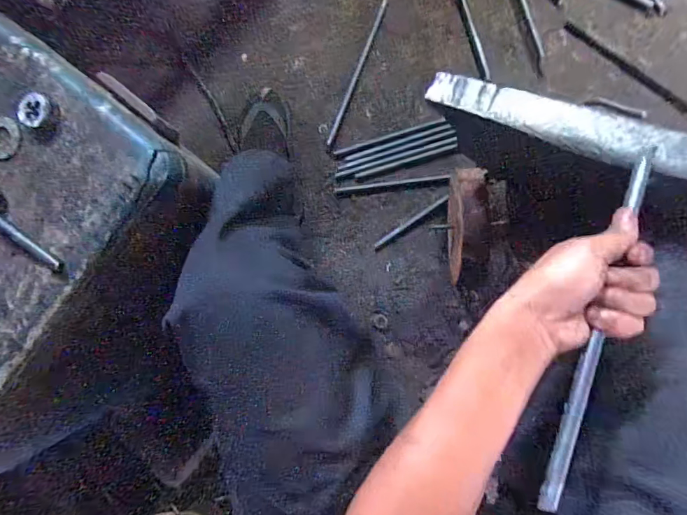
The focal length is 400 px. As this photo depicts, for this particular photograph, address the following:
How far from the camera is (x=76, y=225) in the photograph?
37.3 cm

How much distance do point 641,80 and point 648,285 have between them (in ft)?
1.945

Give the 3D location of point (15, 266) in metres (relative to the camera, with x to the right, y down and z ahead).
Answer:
(-0.326, 0.009, 0.380)

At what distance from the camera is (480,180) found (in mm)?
555

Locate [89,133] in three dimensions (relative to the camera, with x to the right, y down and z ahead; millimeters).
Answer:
(-253, -124, 381)

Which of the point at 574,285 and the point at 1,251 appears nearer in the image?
the point at 574,285

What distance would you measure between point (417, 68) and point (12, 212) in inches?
26.83

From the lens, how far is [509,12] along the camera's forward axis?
2.391ft

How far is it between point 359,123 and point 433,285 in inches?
13.07

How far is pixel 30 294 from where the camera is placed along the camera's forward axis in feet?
1.240

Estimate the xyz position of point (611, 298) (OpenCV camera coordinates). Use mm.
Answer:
(201, 30, 307)

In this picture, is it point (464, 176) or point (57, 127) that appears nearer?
point (57, 127)

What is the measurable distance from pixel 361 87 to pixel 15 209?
1.934 feet

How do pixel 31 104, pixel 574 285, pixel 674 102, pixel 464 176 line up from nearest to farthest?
1. pixel 574 285
2. pixel 31 104
3. pixel 464 176
4. pixel 674 102

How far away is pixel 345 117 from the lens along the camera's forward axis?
743 millimetres

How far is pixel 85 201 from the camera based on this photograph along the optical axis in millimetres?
372

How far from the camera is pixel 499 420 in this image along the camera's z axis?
31.1cm

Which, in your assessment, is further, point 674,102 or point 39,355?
point 674,102

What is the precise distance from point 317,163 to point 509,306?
48.3 centimetres

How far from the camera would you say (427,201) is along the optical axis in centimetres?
73.3

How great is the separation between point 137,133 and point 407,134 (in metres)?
0.503

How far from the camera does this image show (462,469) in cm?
30.7

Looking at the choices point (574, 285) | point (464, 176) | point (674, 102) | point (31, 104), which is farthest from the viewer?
point (674, 102)
